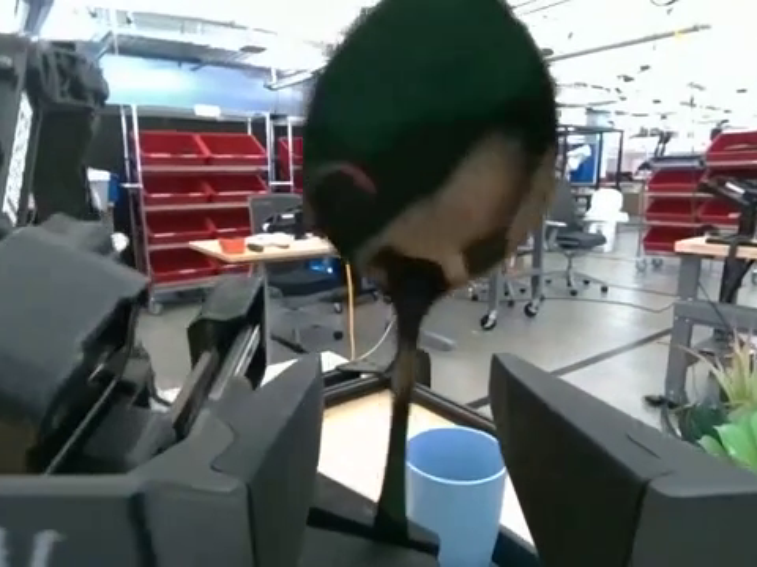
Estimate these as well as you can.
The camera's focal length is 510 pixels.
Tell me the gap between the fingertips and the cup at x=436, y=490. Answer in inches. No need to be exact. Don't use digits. ten inches
